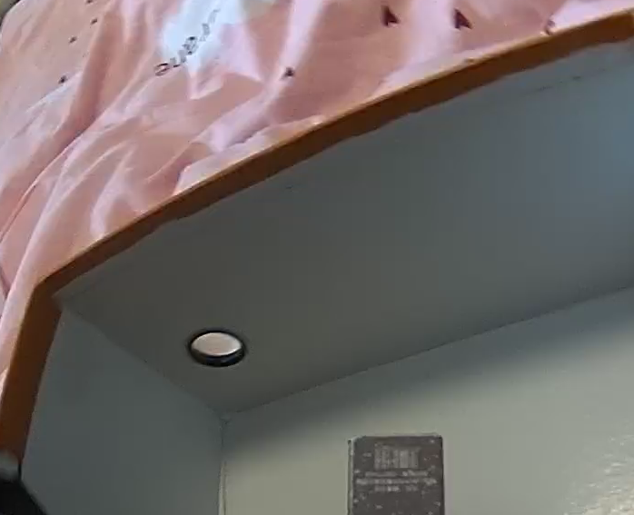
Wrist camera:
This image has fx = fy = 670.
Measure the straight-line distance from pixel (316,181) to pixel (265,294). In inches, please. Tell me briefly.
The Euclidean distance from pixel (316,181) to pixel (265,294) measures 2.2 in.
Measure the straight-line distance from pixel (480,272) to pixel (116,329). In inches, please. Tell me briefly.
The Euclidean distance from pixel (480,272) to pixel (116,329) measures 5.4 in.
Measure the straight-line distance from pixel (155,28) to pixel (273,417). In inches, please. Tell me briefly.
The Euclidean distance from pixel (155,28) to pixel (273,417) measures 17.6 in.
